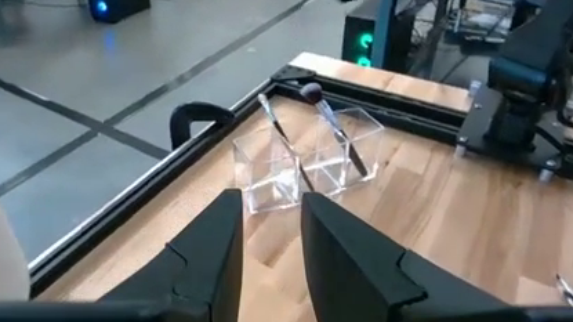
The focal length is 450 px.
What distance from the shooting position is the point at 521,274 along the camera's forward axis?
502mm

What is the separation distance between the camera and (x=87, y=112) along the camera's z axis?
234.2 cm

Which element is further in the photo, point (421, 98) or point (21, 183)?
point (21, 183)

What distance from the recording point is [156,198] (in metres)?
0.568

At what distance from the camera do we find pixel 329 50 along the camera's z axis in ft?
10.107

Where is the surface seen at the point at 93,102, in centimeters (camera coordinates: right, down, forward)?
(-110.0, -32.9, 242.6)

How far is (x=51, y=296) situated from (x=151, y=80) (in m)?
2.386

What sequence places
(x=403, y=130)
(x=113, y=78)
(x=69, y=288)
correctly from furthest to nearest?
(x=113, y=78), (x=403, y=130), (x=69, y=288)

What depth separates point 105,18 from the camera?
11.118 ft

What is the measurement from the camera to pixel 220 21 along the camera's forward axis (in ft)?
11.465

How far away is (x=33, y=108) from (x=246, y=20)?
180.9 cm

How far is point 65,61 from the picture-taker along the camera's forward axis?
9.349 feet

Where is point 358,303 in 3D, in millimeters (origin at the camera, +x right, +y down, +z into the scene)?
(11, 23, 74)

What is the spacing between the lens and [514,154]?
0.638 meters

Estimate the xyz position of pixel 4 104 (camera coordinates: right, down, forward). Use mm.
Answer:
(-1622, -323, 2394)

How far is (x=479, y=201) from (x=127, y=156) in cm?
176.1

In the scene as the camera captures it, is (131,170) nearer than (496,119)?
No

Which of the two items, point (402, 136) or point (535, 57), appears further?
point (402, 136)

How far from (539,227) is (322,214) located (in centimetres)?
55.0

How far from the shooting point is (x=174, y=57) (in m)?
2.952

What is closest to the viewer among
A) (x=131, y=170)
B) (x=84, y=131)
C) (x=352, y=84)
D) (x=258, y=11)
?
(x=352, y=84)

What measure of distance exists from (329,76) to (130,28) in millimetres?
2974

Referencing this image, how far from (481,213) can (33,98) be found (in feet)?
8.438
